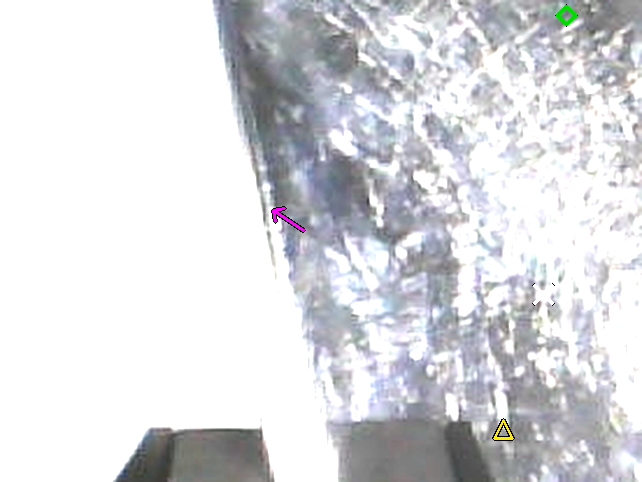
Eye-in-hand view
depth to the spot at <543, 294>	154 mm
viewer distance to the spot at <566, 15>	174 mm
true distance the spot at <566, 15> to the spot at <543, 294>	46 mm
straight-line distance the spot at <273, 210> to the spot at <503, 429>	47 mm
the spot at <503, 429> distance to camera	158 mm
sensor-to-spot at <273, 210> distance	175 mm
